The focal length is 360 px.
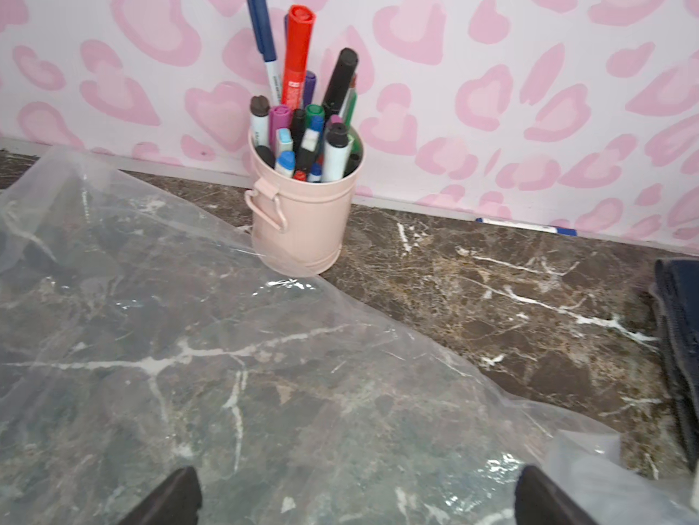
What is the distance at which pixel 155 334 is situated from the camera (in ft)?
0.982

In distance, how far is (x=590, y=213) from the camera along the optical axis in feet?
1.613

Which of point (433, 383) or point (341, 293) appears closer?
point (433, 383)

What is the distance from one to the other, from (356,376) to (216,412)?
11.4 cm

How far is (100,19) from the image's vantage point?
31.9 centimetres

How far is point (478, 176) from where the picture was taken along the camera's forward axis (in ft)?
1.461

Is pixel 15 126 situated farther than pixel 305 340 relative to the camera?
Yes

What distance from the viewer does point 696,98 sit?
37.4cm

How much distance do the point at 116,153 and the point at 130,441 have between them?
11.99 inches

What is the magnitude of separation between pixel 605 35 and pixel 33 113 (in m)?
0.557

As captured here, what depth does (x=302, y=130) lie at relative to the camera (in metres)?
0.263

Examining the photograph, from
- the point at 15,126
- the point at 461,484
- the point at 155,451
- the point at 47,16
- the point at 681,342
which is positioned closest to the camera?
the point at 155,451

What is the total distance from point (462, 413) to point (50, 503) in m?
0.300

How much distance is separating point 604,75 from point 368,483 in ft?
1.350

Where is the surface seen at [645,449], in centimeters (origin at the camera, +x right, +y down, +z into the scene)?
(27.5, 16.2, 32.6)

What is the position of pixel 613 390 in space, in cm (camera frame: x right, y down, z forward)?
(26.4, 12.0, 35.4)

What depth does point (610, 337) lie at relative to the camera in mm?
391

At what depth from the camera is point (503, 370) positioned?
34.2 centimetres

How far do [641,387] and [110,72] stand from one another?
1.959 ft

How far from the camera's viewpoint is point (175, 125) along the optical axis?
0.392 metres

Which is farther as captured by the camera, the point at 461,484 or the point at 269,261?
the point at 269,261

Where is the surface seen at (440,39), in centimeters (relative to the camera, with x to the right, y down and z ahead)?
(8.2, -18.6, 33.4)

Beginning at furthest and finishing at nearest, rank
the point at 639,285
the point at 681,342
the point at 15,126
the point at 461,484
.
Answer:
the point at 639,285, the point at 15,126, the point at 681,342, the point at 461,484
